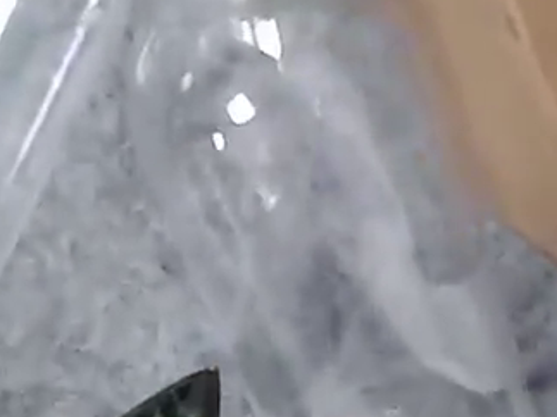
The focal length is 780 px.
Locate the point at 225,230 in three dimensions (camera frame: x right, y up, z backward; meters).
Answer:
(-0.010, -0.004, -0.140)

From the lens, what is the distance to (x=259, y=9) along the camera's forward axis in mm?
131

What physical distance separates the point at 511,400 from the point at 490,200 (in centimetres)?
4.2

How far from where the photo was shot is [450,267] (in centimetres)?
14.5

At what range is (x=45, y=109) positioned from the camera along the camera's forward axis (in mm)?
132

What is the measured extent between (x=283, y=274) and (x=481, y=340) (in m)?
0.04

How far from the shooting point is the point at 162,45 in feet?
0.43

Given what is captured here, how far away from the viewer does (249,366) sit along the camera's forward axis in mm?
146

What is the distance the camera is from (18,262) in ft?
0.45

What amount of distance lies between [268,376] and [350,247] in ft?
0.10

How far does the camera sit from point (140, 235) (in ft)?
0.46

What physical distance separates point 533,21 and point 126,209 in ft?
0.26

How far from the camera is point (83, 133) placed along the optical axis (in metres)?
0.13

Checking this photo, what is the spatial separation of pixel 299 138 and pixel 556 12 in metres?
0.05

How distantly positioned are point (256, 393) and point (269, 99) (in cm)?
5.6

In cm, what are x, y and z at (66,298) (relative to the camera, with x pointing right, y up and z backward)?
(-3.8, -1.6, -14.0)

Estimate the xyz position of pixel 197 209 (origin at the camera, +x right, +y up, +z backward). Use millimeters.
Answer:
(-14, 0, -138)

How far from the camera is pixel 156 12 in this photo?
13.0cm
